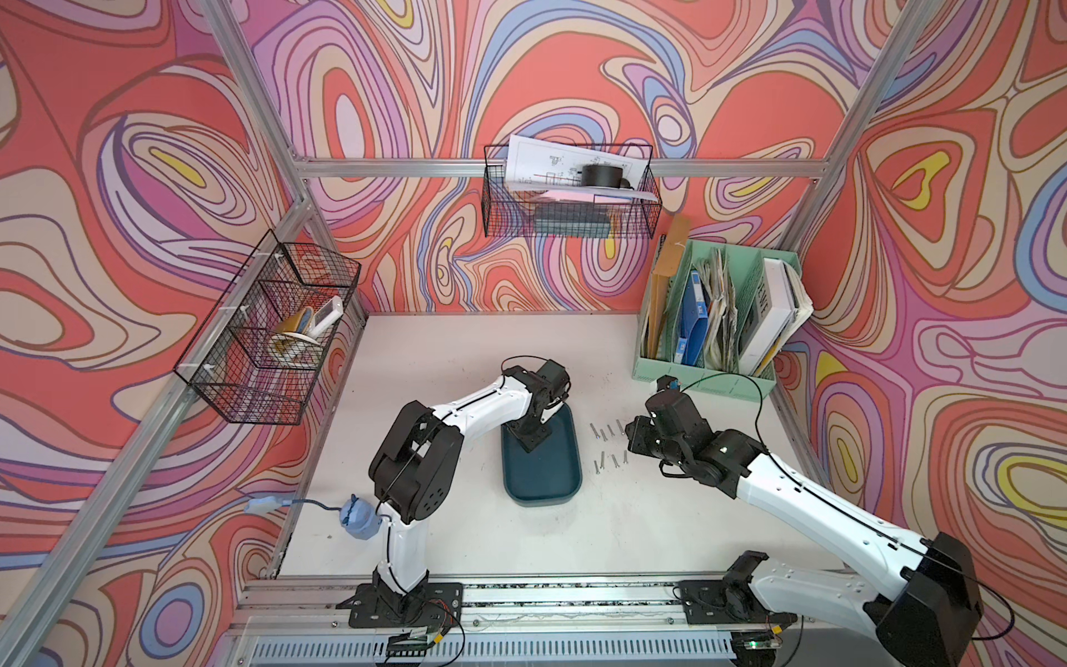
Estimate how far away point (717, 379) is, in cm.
71.7
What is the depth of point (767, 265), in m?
0.96
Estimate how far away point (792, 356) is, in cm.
107.3
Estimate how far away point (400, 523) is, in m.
0.53
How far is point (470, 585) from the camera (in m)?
0.78
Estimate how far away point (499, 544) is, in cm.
82.7
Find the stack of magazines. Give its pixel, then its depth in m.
(723, 354), 0.998 m
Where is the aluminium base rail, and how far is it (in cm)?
(615, 622), 74.0 cm
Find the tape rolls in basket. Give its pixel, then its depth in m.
(303, 325), 0.764 m
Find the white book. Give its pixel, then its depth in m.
(777, 305), 0.873 m
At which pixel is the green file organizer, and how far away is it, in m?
(691, 334), 0.956 m
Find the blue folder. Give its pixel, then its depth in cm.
(696, 315), 91.9 cm
